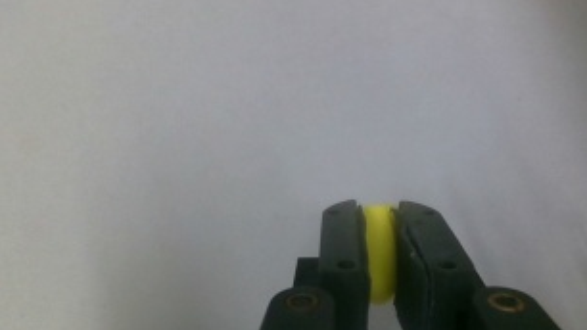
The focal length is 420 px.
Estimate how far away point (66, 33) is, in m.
0.161
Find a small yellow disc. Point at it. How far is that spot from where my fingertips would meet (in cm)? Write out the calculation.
Where the fingertips would meet: at (373, 234), depth ≈ 11.2 cm
Small yellow disc: at (378, 217), depth ≈ 10.0 cm
Forward = object depth − fingertip depth = 10.0 − 11.2 = -1.2 cm
Right of the fingertips ≈ 0.0 cm
Down from the fingertips ≈ -0.5 cm
Straight-line distance = √(forward² + right² + down²) = √((-1.2)² + 0.0² + (-0.5)²) = 1.3 cm
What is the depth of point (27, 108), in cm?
15.2
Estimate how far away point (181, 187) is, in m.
0.142
